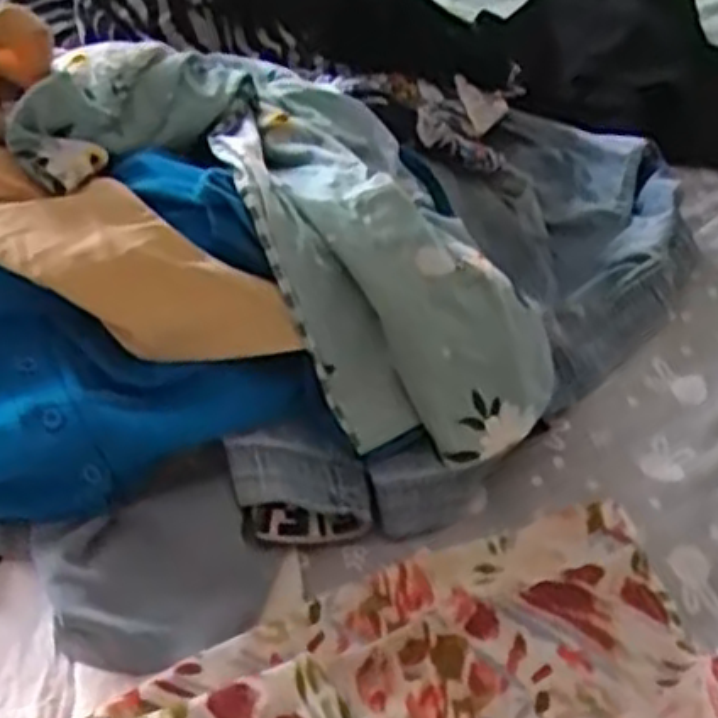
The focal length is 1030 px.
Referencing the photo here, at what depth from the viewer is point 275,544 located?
604 mm

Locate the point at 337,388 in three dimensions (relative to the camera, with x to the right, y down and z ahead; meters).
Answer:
(-0.013, 0.018, 0.609)

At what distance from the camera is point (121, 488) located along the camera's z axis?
59.4cm

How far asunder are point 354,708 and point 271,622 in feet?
0.21

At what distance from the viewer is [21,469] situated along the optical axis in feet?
1.88

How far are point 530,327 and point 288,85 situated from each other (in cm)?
25.9

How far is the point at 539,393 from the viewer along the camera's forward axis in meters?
0.66

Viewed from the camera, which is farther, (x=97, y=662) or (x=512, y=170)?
(x=512, y=170)

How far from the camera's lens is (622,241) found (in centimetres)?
85.0

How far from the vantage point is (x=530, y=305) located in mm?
664

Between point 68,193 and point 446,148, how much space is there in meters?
0.30

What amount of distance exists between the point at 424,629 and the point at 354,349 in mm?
166

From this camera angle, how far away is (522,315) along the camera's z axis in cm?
65.5

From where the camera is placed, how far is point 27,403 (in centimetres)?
58.4

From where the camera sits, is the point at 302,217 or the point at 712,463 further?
the point at 712,463

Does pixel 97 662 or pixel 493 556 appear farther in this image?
pixel 493 556

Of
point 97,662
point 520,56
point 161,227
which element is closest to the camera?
point 97,662

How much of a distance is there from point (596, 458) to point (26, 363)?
0.38 meters

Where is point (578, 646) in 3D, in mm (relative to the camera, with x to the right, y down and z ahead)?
(125, 164, 602)

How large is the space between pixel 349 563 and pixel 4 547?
0.676 feet

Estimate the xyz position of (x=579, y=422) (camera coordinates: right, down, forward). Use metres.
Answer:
(0.154, 0.044, 0.733)

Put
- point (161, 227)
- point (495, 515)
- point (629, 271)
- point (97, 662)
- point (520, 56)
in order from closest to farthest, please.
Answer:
point (97, 662), point (161, 227), point (495, 515), point (629, 271), point (520, 56)

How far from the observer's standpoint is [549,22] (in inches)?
41.10
